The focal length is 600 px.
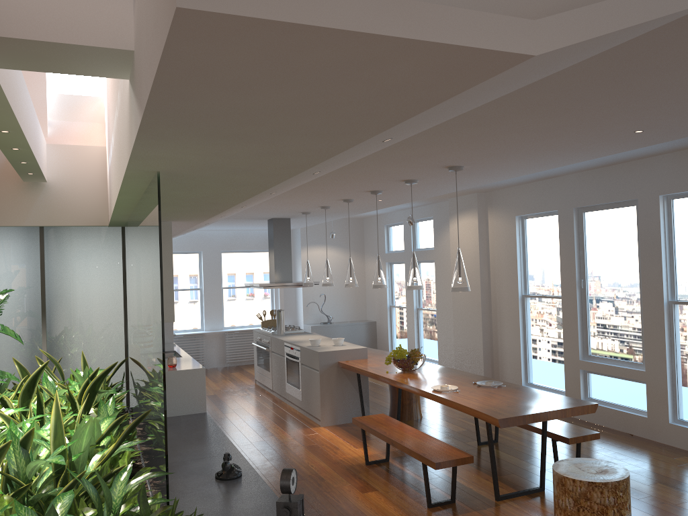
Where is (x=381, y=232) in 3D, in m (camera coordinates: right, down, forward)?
(0.69, -0.46, 10.95)

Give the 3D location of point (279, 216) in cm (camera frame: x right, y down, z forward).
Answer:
(-91, -60, 847)

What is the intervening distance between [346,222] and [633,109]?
28.0ft

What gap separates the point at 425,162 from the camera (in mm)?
4471

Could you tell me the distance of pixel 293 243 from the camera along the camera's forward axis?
37.8 ft

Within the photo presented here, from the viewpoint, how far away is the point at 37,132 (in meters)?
5.00

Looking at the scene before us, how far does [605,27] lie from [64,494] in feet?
8.64

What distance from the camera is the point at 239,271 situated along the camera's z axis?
11.4m

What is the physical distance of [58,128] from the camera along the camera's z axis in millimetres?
6097

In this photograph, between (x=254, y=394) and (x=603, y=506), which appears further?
(x=254, y=394)

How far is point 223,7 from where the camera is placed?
119cm

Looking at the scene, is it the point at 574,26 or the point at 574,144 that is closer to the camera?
the point at 574,26

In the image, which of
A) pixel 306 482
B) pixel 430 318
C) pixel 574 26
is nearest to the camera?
pixel 574 26

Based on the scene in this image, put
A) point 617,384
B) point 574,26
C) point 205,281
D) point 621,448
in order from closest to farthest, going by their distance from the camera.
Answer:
point 574,26 < point 621,448 < point 617,384 < point 205,281

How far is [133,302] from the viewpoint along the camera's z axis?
197 inches

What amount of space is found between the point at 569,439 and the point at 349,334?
6638 millimetres

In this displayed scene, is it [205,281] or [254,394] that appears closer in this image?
[254,394]

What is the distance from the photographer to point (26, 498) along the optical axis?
118 inches

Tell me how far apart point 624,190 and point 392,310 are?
5451 millimetres

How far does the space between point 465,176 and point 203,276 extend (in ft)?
22.5

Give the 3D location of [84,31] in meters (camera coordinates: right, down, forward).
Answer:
(-0.92, -0.81, 2.13)

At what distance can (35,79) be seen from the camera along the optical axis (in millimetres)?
5962

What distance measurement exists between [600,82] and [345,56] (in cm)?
164
